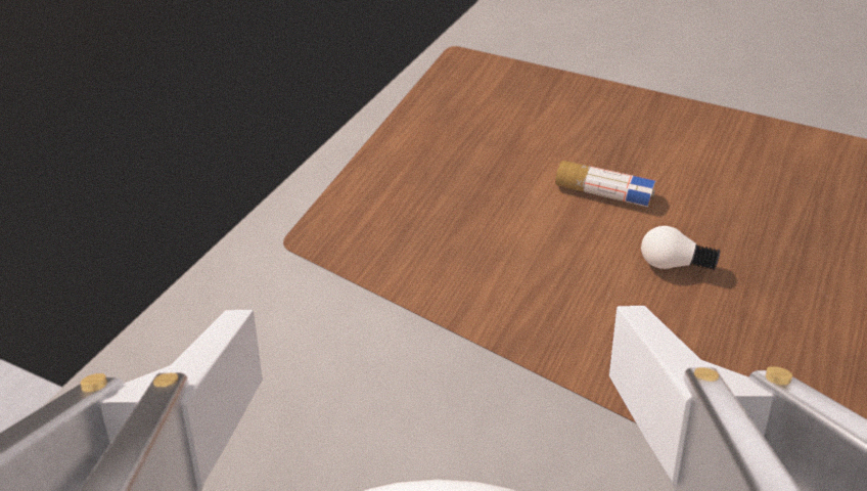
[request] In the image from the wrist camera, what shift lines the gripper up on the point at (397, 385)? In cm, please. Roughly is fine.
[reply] left 2 cm, down 11 cm
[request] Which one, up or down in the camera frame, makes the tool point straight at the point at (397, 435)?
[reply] down
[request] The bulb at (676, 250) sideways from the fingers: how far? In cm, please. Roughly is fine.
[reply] right 15 cm
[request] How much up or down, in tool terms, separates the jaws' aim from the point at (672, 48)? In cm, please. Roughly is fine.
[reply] up 9 cm
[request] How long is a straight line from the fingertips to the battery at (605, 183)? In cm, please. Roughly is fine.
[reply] around 25 cm
